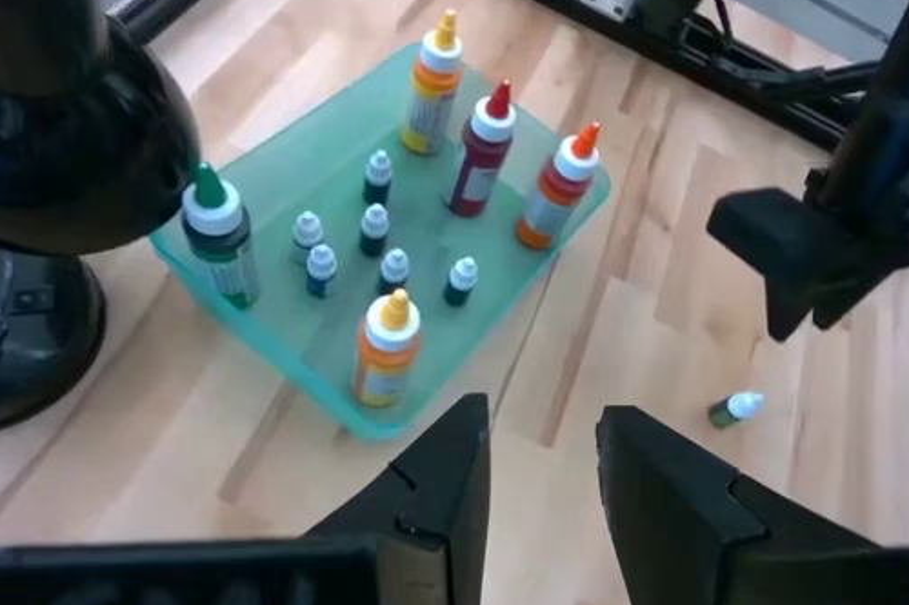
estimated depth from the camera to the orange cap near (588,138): 37.7 cm
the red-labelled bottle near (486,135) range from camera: 38.8 cm
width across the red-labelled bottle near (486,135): 3.1 cm
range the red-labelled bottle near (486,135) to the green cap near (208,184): 17.5 cm
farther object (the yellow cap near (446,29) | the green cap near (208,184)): the yellow cap
